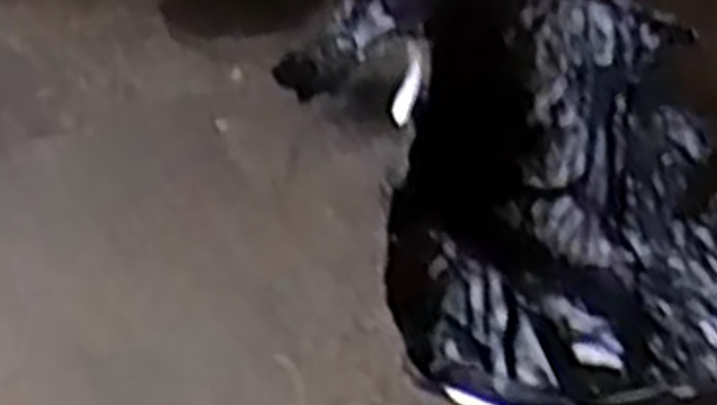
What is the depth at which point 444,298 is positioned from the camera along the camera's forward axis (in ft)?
2.68

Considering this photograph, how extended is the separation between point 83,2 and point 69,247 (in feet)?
0.97

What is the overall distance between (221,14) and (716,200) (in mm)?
435

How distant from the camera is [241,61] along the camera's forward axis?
98.9 centimetres

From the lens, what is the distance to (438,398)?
0.78 m

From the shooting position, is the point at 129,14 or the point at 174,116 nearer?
the point at 174,116

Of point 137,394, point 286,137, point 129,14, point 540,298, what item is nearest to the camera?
point 137,394

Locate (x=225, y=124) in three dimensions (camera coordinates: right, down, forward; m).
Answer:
(-0.099, -0.058, 0.941)

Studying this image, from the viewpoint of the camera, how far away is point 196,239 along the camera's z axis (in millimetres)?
853

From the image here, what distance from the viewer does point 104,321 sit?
79.0 centimetres

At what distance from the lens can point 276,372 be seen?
785 millimetres

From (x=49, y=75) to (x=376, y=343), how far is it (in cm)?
34.0

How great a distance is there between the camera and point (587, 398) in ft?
2.57

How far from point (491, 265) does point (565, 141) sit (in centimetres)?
14.7

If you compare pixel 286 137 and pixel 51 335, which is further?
pixel 286 137

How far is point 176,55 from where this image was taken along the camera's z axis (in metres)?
1.00

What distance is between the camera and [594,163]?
904 millimetres

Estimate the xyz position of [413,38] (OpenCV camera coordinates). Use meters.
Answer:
(0.037, -0.111, 0.858)

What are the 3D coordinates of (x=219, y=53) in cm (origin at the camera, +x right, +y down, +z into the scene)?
(-11.1, -11.9, 100.6)

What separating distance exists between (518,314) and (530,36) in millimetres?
242

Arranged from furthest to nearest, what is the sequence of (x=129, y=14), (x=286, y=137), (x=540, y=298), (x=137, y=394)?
(x=129, y=14), (x=286, y=137), (x=540, y=298), (x=137, y=394)

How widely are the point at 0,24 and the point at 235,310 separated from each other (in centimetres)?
34.9

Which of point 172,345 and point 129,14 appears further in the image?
point 129,14
